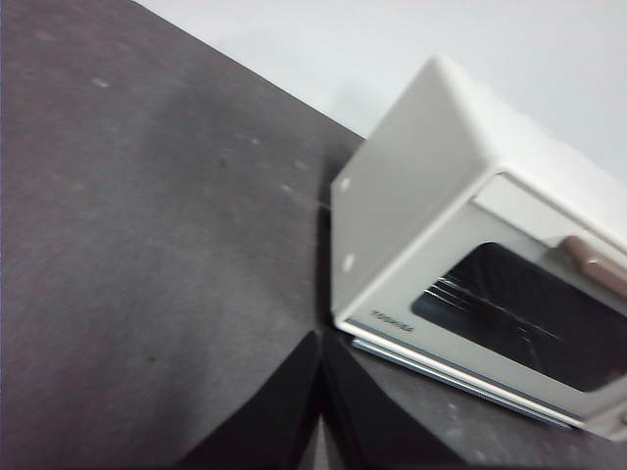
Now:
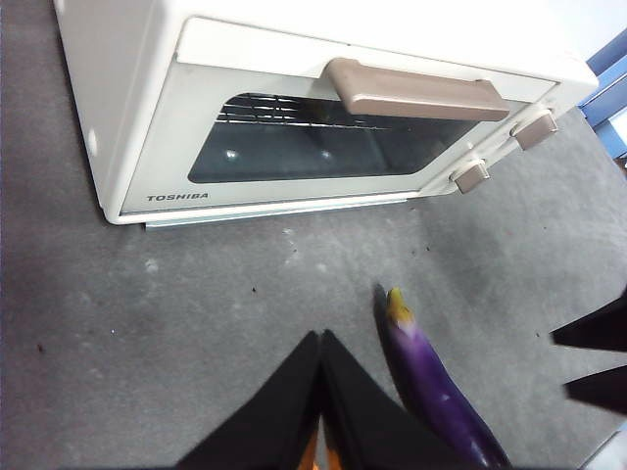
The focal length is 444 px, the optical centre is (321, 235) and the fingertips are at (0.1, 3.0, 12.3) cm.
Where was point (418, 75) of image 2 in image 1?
out of view
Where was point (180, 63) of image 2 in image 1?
[472, 203]
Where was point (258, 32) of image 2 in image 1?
[531, 198]
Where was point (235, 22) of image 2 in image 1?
[525, 185]
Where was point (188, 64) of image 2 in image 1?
[476, 206]
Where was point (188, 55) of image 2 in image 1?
[482, 199]
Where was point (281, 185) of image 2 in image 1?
[467, 347]
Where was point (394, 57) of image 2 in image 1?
[613, 251]
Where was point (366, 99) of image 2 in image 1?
[599, 265]
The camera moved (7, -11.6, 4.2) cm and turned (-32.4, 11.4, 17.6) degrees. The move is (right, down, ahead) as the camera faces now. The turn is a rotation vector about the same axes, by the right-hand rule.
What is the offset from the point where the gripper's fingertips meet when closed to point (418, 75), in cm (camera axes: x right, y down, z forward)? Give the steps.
Match in image 1: out of view, so can't triangulate
Depth by eye: about 24.9 cm
Right of the camera = (x - centre x) * depth / focal length = (418 - 321) * 24.9 / 444 = 5.4 cm
Down from the camera = (y - centre y) * depth / focal length = (75 - 235) * 24.9 / 444 = -9.0 cm
Offset = (right, down, depth) - fingertips = (5.4, -9.0, 24.9) - (0.1, 3.0, 12.3) = (5.3, -12.0, 12.6) cm
Is that point where the fingertips would close? no
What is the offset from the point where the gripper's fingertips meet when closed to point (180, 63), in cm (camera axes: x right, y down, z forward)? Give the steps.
Match in image 1: (472, 203)
Lens distortion: small
With the camera's turn undone = (472, 203) rotated by (32.4, -11.4, -17.6) degrees = (339, -126)
Disparity in y = -126 - 63 = -189 px
Pixels from centre = -126 - 235 = -361 px
Depth = (focal length * move down - pixels from centre * move ahead) / disparity = (444 * (-11.6) - (-361) * 4.2) / (-189) = (-5150.4 - (-1516.2)) / (-189) = -3634.2 / (-189) = 19.2 cm
Right of the camera = (x - centre x) * depth / focal length = (180 - 321) * 19.2 / 444 = -6.1 cm
Down from the camera = (y - centre y) * depth / focal length = (63 - 235) * 19.2 / 444 = -7.4 cm
Offset = (right, down, depth) - fingertips = (-6.1, -7.4, 19.2) - (0.1, 3.0, 12.3) = (-6.2, -10.4, 6.9) cm
Is that point where the fingertips would close? no
